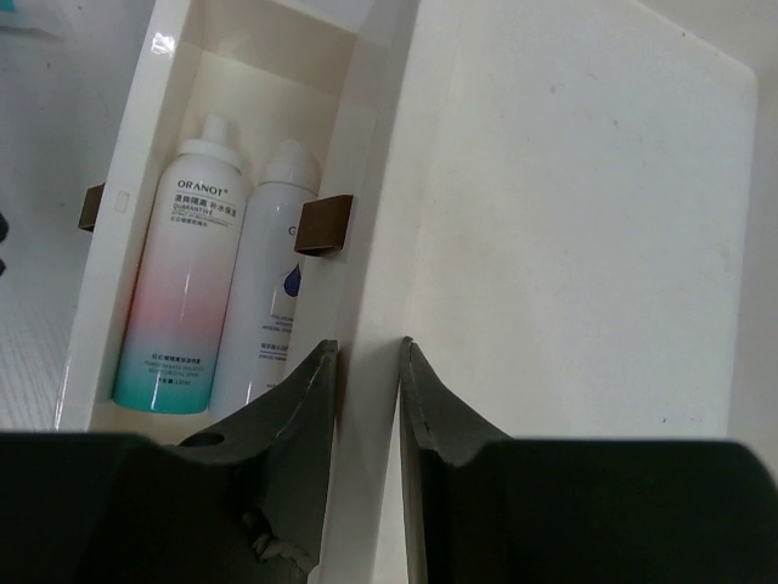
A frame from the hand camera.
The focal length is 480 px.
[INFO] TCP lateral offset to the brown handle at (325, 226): left by 0.7 in
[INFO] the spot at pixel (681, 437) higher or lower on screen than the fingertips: lower
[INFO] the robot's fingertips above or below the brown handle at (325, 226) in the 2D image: below
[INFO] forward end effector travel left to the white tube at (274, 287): 3.1 in
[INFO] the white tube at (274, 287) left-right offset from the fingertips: left by 2.1 in
